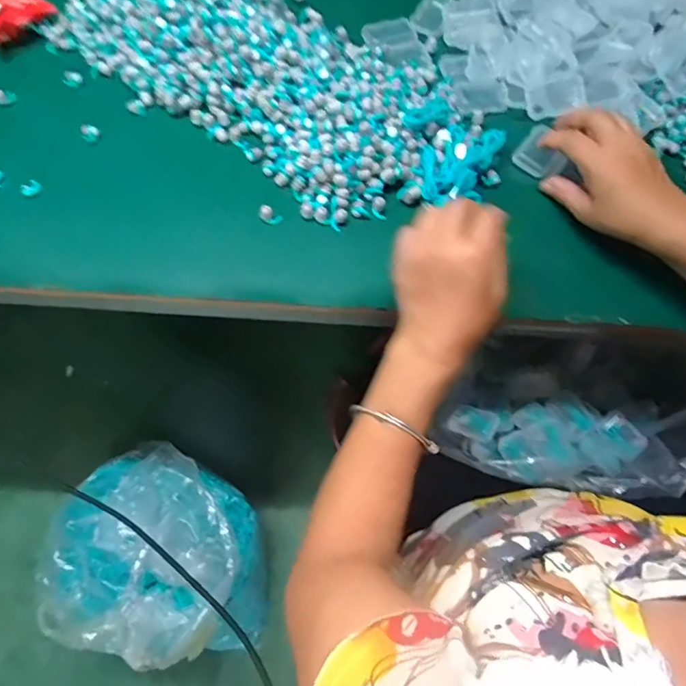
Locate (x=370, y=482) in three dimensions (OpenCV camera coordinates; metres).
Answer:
(0.019, 0.100, 0.324)

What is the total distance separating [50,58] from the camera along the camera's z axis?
50.5 centimetres

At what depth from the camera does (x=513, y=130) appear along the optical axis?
481mm

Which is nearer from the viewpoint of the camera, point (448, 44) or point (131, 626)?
point (448, 44)

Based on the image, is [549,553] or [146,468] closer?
[549,553]

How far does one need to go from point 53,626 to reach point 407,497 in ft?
2.248

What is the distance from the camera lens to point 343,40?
20.44 inches

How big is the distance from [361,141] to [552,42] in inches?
9.36

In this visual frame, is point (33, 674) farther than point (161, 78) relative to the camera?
Yes

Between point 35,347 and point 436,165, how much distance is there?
1.091m

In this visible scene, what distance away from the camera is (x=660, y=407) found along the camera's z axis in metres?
0.569

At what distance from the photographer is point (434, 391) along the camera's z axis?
335mm

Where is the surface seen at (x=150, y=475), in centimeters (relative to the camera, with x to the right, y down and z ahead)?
(-32.9, 22.9, 77.5)

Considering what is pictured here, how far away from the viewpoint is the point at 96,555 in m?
0.661

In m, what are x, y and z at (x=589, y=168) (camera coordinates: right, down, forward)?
(0.213, -0.149, 0.415)

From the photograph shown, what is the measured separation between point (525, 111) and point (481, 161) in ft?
0.306

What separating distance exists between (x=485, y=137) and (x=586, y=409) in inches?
13.06

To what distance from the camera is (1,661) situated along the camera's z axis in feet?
2.855

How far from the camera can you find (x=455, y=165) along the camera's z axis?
1.445ft

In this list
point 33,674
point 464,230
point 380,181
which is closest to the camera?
point 464,230

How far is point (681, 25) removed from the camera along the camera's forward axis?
482mm

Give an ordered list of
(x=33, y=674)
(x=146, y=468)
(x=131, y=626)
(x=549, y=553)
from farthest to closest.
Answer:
(x=33, y=674) → (x=146, y=468) → (x=131, y=626) → (x=549, y=553)

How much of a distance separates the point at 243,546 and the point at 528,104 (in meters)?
0.789
